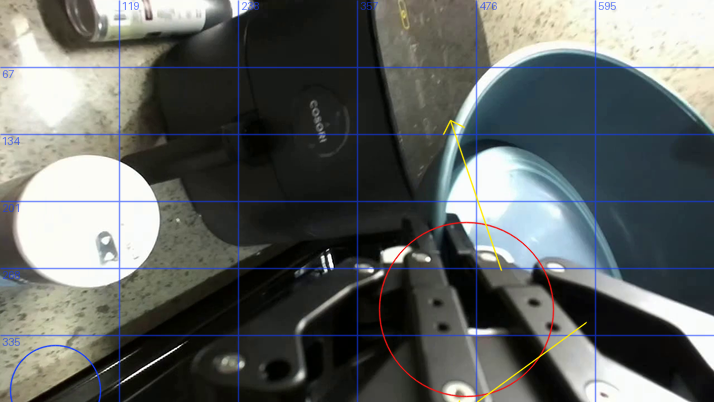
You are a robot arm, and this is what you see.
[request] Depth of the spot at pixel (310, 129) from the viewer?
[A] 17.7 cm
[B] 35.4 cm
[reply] B
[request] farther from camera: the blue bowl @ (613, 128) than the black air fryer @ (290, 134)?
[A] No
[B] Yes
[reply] A
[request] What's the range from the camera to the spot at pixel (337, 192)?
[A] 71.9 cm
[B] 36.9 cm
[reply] B
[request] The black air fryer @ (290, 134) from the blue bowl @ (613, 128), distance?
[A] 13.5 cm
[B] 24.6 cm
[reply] B
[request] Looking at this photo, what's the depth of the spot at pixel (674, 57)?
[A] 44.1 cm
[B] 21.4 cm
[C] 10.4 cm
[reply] A
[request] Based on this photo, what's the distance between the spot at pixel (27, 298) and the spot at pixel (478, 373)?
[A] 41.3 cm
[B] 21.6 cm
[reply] A
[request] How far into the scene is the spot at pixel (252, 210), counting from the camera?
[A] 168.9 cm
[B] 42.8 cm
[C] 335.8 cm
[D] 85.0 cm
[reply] B
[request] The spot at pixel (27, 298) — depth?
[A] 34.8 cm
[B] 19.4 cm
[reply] A
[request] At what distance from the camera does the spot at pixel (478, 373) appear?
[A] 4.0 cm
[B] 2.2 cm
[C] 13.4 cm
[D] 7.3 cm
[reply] D
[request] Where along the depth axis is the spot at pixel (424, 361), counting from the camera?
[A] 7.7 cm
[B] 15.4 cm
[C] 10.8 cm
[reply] A
